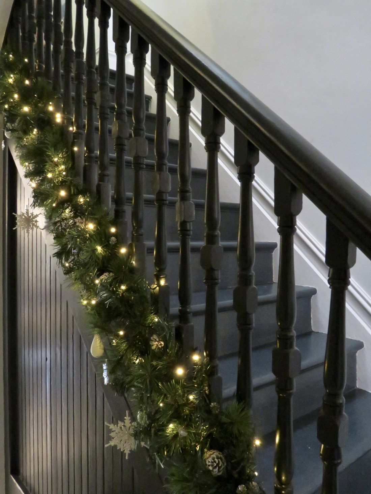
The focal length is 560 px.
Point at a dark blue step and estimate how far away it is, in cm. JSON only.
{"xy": [260, 316], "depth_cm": 192.5}
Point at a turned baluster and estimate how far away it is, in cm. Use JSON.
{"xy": [213, 239], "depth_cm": 141.0}
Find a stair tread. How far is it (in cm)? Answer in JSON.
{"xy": [227, 297], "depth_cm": 188.5}
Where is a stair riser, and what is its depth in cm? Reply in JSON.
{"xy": [224, 272], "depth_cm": 206.3}
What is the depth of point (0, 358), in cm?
265.8
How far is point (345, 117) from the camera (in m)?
2.18
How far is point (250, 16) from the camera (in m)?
2.53
